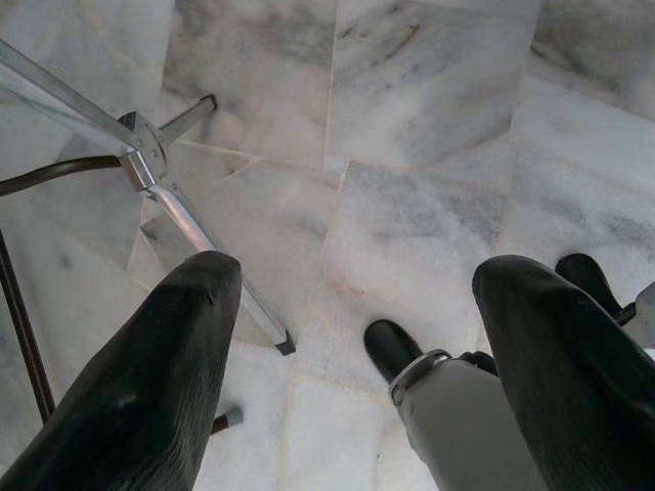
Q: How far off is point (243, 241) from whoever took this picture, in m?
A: 0.691m
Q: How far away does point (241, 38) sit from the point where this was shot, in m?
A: 0.740m
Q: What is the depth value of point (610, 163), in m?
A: 0.648m
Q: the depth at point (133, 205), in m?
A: 0.719m
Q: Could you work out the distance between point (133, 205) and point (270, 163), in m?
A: 0.250m
